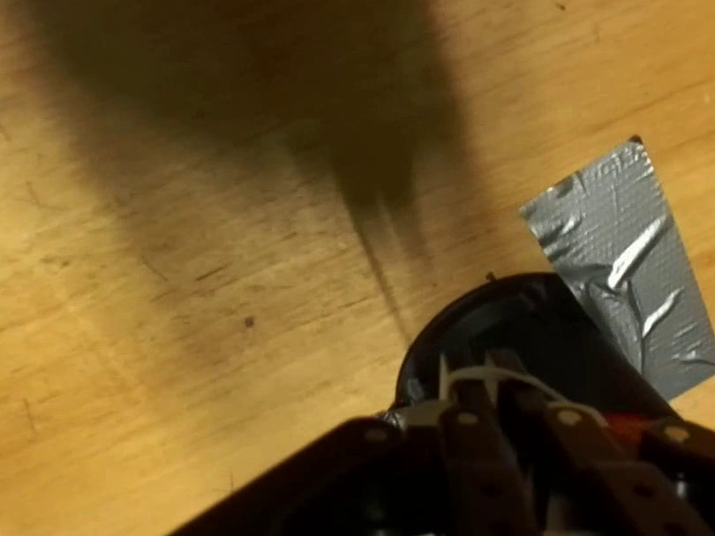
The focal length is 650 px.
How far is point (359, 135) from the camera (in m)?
0.218
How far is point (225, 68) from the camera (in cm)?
20.2
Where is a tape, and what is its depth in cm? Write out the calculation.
Location: (634, 269)
Edge pixels: (584, 309), (685, 249)
Size in pixels = √((685 − 584)² + (309 − 249)²) = 117 px
Real size ≈ 4.6 cm
Depth = focal length × real size ÷ size in pixels = 650 × 4.6 ÷ 117 = 25.6 cm
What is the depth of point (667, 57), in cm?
22.1
